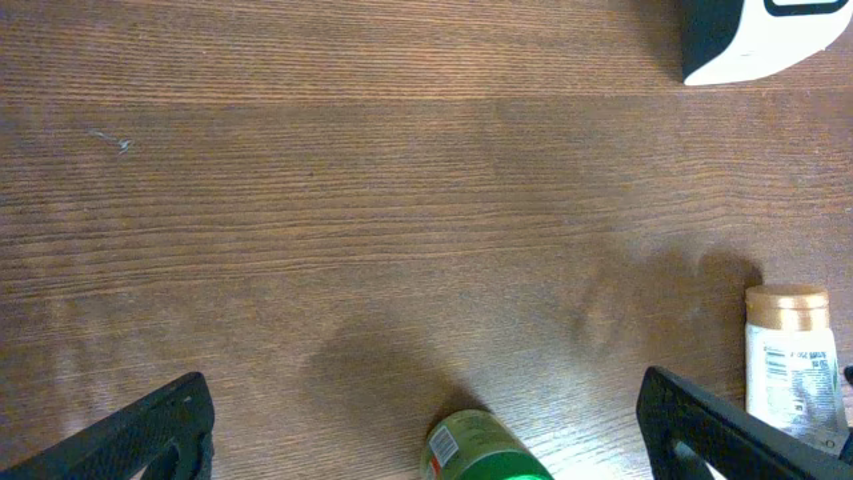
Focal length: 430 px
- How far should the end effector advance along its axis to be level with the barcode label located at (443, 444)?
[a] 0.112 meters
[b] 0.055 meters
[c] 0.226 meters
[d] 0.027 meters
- a
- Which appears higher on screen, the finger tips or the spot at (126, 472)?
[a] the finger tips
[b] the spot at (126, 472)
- a
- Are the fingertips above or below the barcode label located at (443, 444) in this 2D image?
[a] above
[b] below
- a
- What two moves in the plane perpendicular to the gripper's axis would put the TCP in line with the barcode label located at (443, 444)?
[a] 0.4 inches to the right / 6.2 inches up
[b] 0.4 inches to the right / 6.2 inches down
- b
